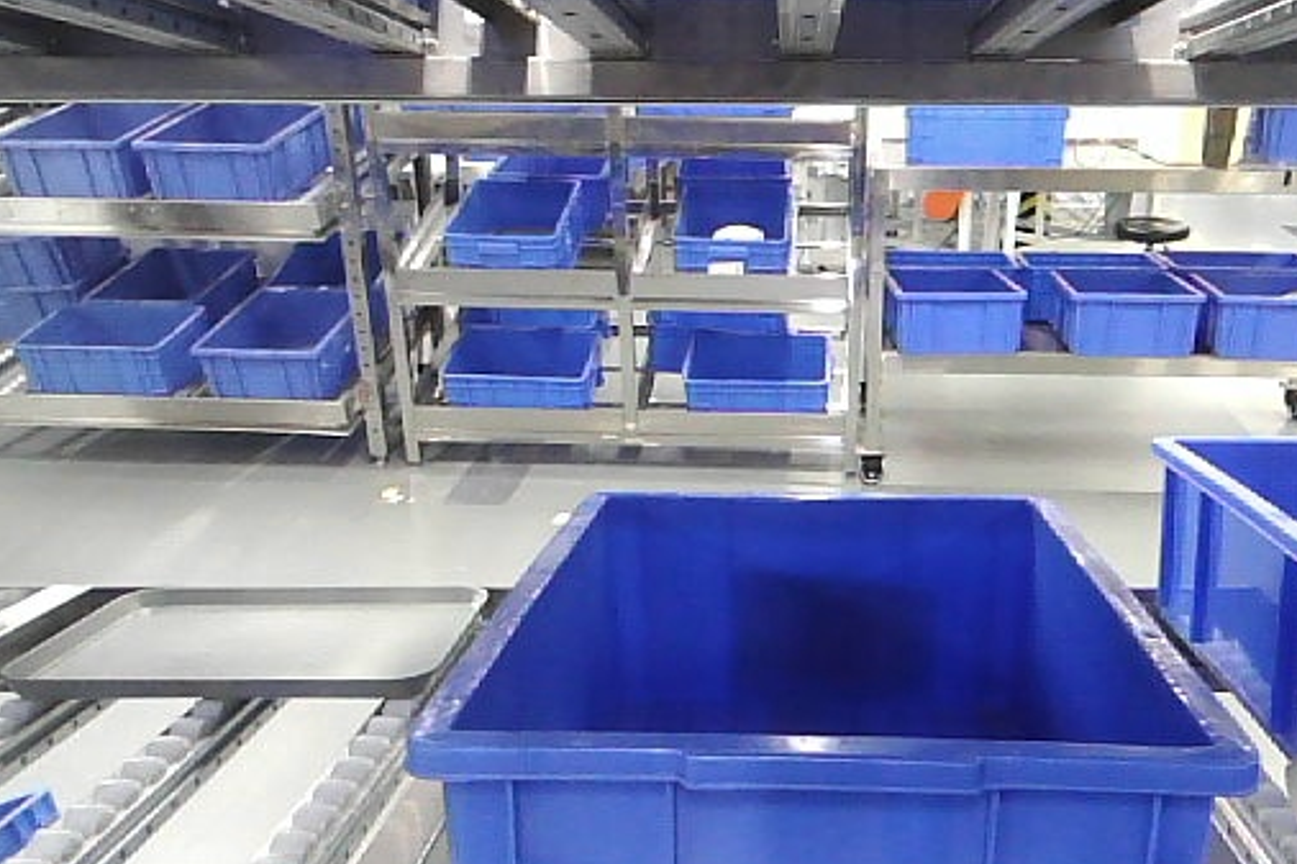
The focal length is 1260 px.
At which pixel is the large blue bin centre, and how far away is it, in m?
(734, 775), 0.509 m
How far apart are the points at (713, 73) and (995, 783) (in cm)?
71.9
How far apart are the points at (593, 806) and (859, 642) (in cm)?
47.0
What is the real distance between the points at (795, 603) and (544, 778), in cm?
47.8
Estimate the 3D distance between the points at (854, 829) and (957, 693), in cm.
45.7
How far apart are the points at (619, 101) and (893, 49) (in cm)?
22.6
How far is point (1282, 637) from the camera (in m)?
0.904
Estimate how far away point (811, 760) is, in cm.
51.2
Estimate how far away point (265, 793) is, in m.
2.255
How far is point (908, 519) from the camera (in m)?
0.959
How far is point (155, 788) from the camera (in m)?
0.900
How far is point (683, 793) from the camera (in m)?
0.533
